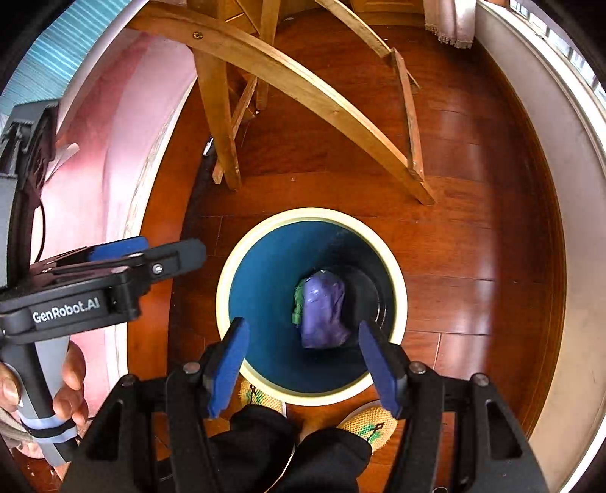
Query: whether the surface at <318, 130> is farther from the viewer than the surface at <443, 311>
a: No
b: Yes
Result: b: Yes
Query: Depth reading at the surface at <424, 98>?
a: 139.0 centimeters
b: 81.7 centimeters
c: 28.2 centimeters
d: 48.0 centimeters
Result: d: 48.0 centimeters
Query: Find which of the surface at <171, 209> and the surface at <274, 357> lies farther from the camera.
a: the surface at <274, 357>
b: the surface at <171, 209>
Result: b: the surface at <171, 209>
